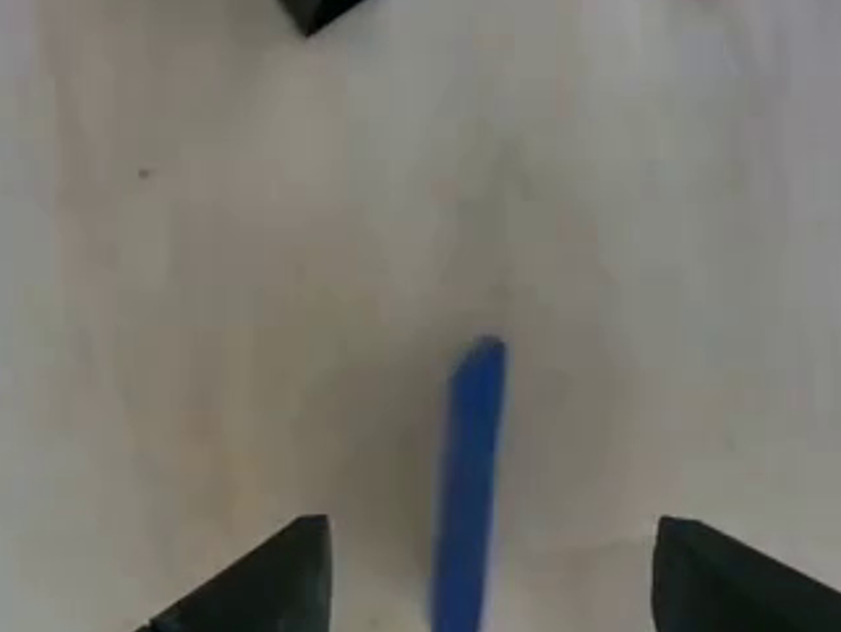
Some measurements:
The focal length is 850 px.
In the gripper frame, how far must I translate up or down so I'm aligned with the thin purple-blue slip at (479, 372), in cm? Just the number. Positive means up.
1.3
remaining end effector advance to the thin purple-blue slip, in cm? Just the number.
3.6
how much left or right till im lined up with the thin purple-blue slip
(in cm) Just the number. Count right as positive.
-0.2
